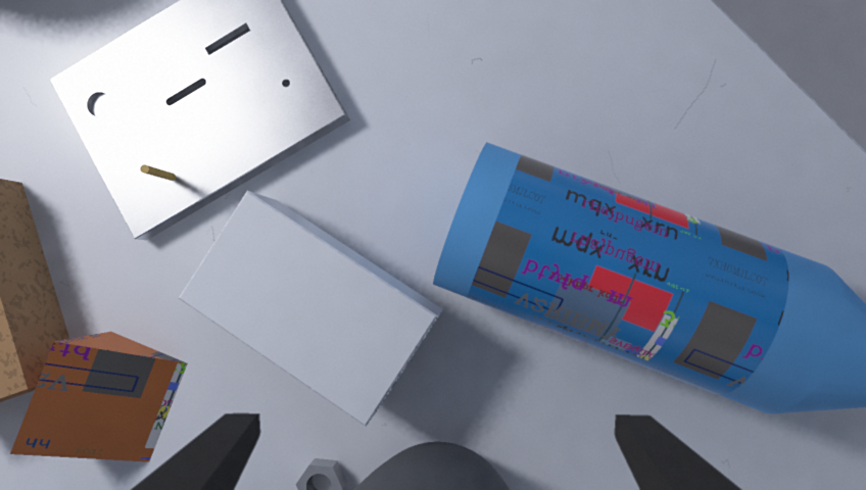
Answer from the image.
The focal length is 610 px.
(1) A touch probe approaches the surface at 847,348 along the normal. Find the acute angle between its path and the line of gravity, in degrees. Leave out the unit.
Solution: 25
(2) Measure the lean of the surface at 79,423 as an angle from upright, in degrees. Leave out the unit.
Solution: 46
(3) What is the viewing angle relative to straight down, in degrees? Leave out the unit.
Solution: 5
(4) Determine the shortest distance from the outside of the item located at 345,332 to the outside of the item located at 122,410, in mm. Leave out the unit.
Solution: 36
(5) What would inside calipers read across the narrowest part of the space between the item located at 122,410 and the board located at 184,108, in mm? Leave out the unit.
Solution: 48
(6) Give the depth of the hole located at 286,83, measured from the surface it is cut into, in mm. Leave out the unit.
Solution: 5
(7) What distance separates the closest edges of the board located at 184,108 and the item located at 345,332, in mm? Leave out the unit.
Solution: 16
